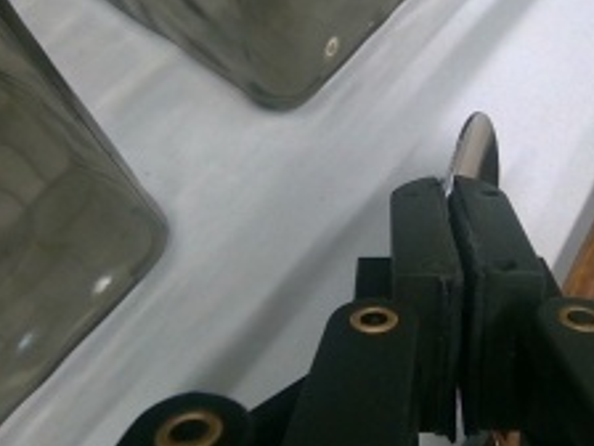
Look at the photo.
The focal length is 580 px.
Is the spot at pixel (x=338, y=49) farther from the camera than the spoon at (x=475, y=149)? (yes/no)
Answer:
Yes.
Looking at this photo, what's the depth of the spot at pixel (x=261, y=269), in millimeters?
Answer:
131mm.
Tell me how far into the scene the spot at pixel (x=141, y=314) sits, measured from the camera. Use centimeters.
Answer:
13.0cm.
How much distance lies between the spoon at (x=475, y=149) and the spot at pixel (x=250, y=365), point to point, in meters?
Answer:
0.065m.
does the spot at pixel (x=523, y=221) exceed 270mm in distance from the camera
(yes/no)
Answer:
No.
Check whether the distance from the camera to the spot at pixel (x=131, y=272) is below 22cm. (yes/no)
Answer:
Yes.
